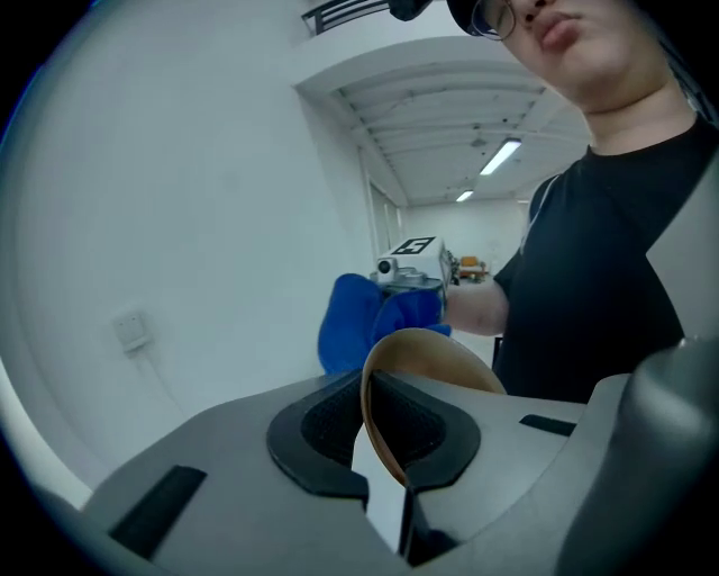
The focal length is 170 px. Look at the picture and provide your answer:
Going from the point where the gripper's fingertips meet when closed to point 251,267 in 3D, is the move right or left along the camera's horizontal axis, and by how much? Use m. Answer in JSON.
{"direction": "left", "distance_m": 0.406}

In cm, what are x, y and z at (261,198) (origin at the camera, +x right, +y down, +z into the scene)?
(-39.9, -34.1, 56.4)

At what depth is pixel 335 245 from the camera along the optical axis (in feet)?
3.571

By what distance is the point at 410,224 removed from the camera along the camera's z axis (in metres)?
4.782

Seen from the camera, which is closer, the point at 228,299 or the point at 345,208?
the point at 228,299

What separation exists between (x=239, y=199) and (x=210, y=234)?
0.558 feet

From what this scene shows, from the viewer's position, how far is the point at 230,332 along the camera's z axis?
0.453m

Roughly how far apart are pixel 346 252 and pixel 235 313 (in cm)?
88.1

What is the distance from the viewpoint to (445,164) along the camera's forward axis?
2283mm

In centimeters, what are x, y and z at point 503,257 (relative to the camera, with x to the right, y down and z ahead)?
(390.7, -79.5, 390.0)

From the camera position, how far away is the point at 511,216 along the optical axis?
11.880ft

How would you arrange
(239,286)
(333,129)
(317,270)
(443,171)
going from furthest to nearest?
(443,171)
(333,129)
(317,270)
(239,286)

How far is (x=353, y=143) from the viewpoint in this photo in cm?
145.2

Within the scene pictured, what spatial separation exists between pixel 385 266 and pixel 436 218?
16.742 ft

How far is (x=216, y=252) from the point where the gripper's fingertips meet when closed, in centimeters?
57.3

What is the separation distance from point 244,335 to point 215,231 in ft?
1.155

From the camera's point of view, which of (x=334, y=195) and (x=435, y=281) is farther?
(x=334, y=195)

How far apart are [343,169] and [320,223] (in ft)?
2.153

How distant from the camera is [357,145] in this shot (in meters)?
1.522

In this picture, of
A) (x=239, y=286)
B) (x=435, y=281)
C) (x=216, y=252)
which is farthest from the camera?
(x=239, y=286)

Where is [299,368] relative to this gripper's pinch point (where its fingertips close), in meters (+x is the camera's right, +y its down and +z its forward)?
(-0.304, 0.332, 0.606)

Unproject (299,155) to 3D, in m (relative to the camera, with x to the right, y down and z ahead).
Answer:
(-0.341, -0.695, 0.747)

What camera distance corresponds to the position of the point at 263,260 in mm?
587

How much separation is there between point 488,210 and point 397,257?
17.720 ft

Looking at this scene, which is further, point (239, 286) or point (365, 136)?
point (365, 136)

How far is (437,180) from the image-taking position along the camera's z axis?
2.961m

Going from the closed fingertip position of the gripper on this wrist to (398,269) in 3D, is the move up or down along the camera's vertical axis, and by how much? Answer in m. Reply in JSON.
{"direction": "up", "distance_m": 0.075}
